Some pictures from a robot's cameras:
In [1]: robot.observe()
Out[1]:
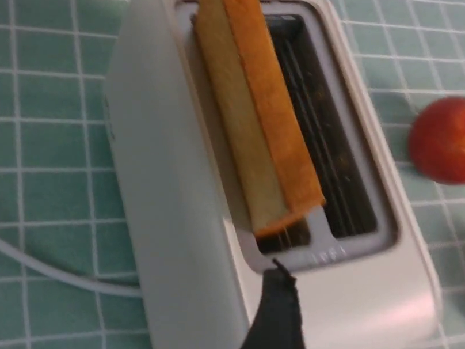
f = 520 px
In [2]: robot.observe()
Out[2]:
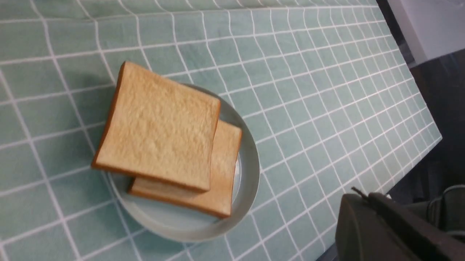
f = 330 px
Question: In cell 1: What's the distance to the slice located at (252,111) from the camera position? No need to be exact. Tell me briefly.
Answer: About 225mm.

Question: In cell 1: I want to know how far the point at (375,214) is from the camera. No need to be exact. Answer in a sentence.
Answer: The camera is 274mm from the point at (375,214).

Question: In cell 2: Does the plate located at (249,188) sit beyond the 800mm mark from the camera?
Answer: no

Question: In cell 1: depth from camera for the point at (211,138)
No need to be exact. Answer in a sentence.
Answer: That's 259mm.

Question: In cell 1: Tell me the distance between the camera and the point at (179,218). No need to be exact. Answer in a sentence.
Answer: I'd say 281mm.

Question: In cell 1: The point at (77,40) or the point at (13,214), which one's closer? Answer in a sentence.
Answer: The point at (13,214) sits closer.

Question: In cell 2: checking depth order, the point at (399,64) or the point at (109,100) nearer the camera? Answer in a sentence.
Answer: The nearer one is the point at (109,100).

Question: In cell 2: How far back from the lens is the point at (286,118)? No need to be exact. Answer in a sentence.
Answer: Its depth is about 531mm.

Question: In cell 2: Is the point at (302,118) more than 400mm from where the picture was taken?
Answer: yes

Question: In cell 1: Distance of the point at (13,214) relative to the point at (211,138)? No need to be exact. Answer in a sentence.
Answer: My estimate is 186mm.

